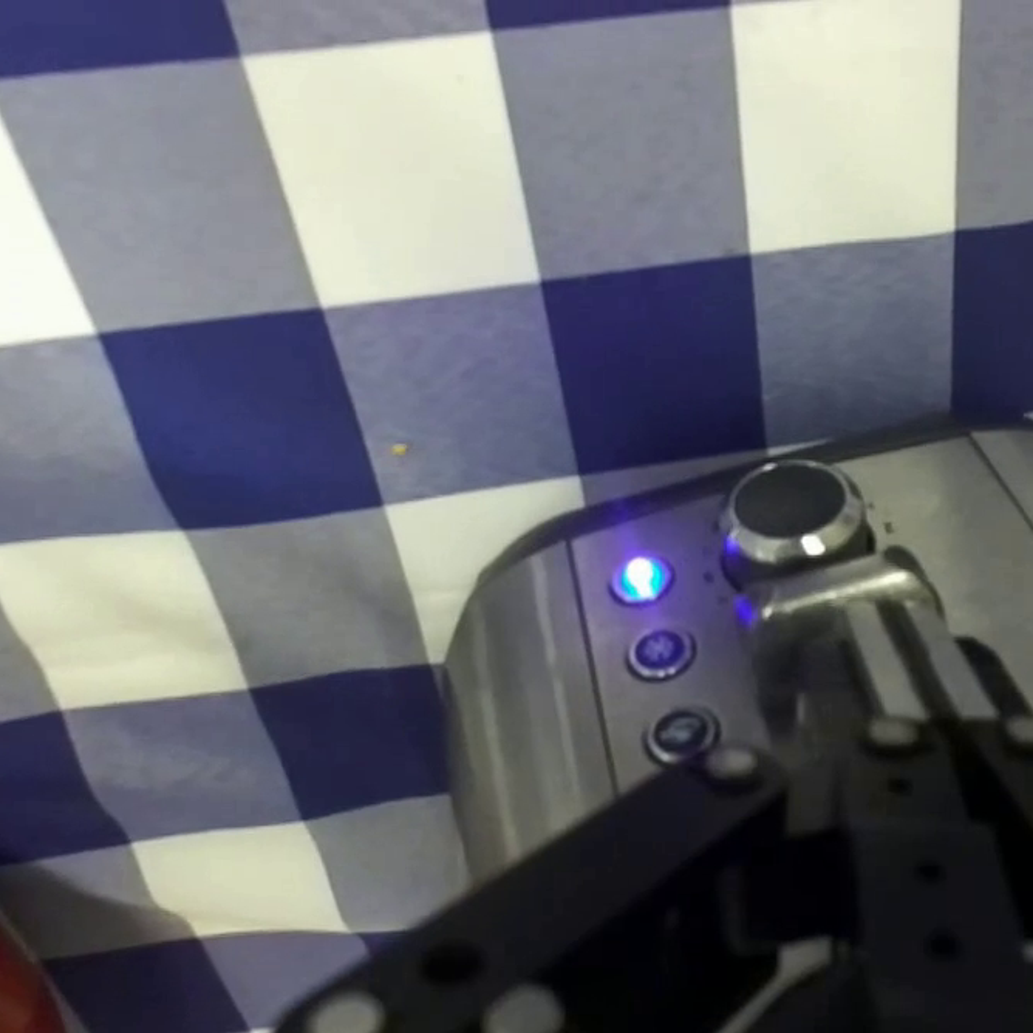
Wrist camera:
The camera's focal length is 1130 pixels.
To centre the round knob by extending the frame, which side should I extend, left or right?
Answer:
right
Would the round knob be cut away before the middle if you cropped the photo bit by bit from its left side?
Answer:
no
